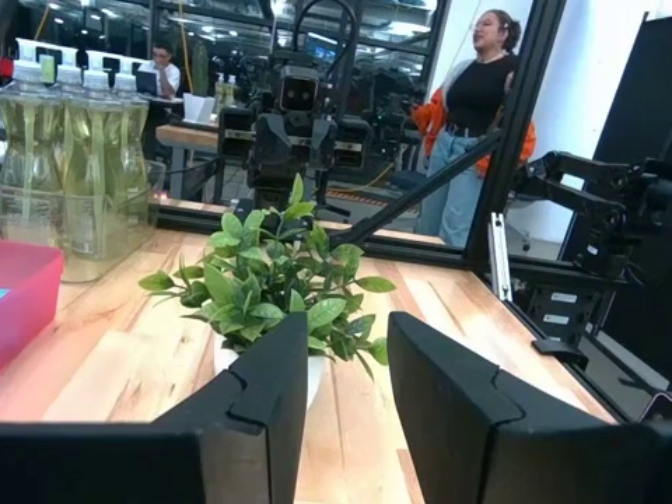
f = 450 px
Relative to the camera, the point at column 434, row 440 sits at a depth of 3.1 inches.
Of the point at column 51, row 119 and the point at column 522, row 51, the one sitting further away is the point at column 522, row 51.
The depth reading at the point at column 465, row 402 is 2.6 inches.
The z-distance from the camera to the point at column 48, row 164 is 19.9 inches.
